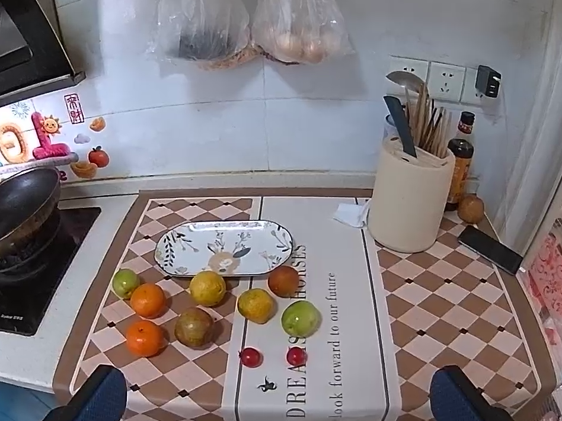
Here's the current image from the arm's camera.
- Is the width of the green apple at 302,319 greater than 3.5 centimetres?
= yes
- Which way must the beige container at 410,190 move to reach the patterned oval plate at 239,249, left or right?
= left
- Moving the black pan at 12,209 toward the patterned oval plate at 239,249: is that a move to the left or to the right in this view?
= right
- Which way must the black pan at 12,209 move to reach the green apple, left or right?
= right
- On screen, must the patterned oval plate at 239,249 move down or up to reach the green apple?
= down
